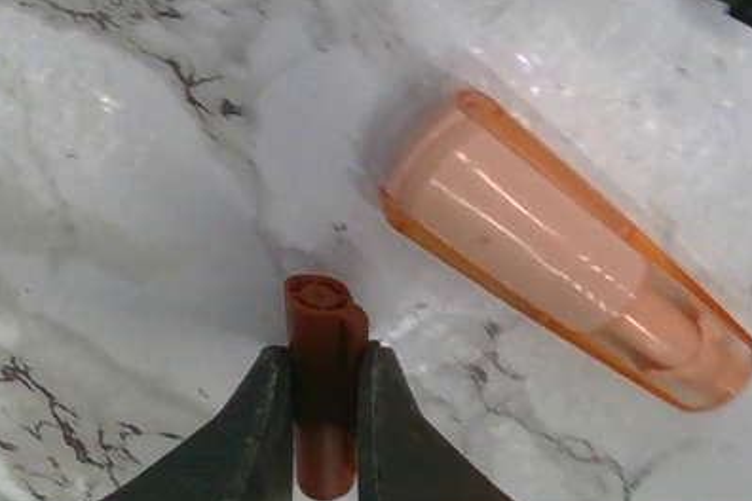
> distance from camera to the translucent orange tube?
13.5 centimeters
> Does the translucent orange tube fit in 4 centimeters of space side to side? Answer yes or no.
yes
